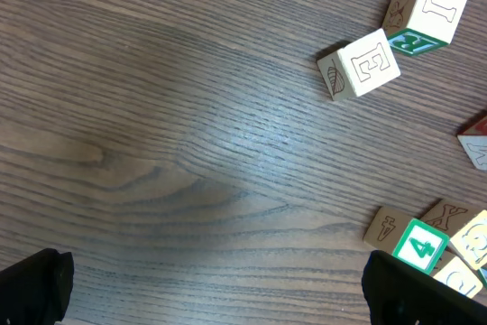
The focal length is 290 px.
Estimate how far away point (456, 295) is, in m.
0.064
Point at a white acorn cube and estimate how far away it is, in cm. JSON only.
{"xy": [359, 68], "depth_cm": 17.2}
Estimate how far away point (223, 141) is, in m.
0.201
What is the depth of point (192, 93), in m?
0.197
